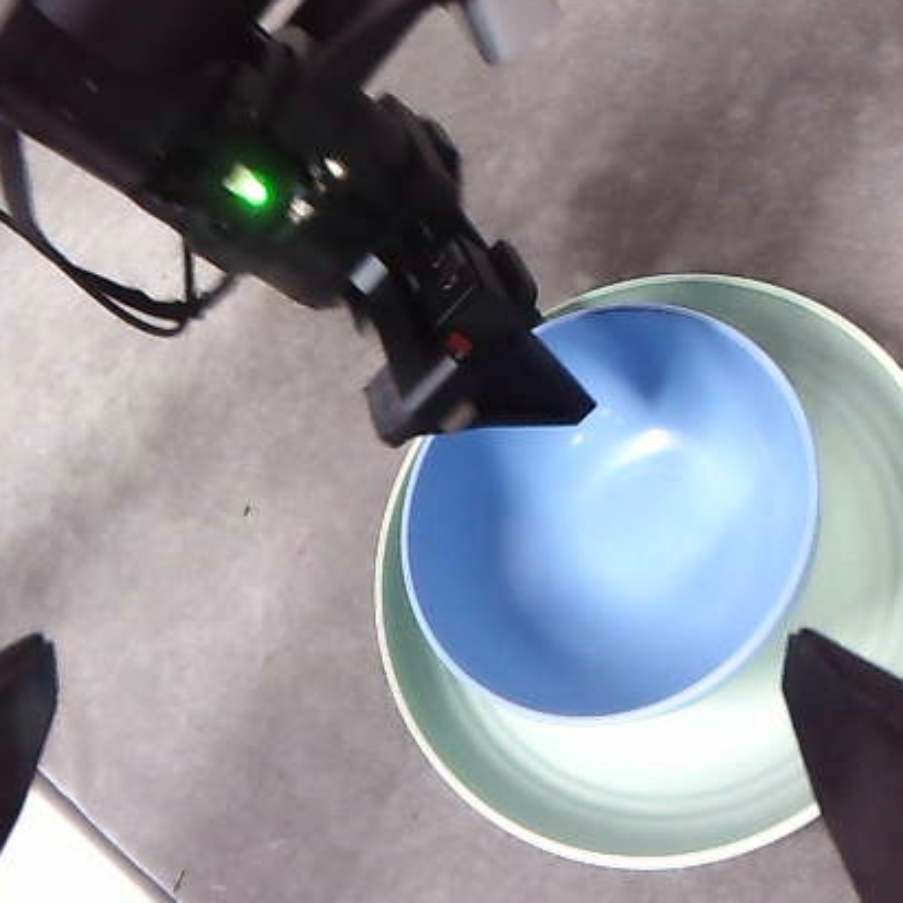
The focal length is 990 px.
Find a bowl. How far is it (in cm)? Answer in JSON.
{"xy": [600, 565], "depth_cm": 34.9}
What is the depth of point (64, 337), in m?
0.605
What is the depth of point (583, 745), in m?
0.337
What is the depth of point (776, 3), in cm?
41.1
